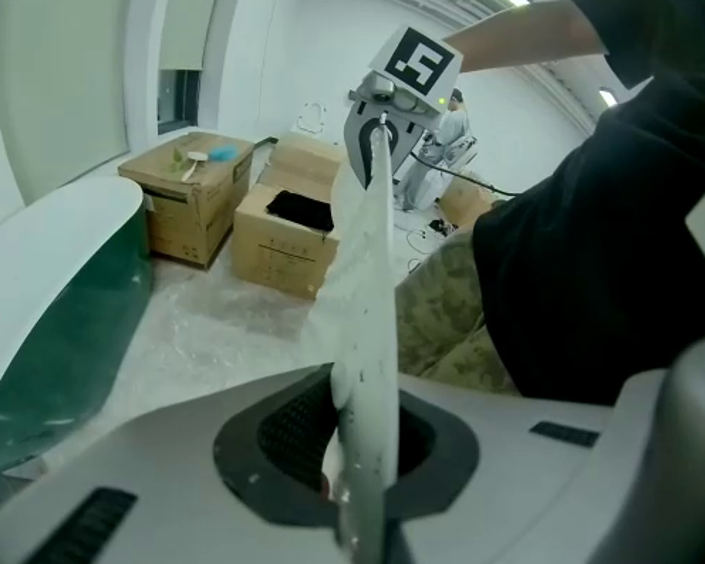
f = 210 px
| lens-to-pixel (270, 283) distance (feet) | 3.7 |
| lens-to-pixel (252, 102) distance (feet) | 6.1 |
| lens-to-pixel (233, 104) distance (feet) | 5.0 |
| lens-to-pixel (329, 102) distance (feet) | 7.7 |
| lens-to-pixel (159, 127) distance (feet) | 3.7 |
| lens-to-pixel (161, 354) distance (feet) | 2.3 |
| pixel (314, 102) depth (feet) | 7.6 |
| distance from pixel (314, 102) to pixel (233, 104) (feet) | 4.1 |
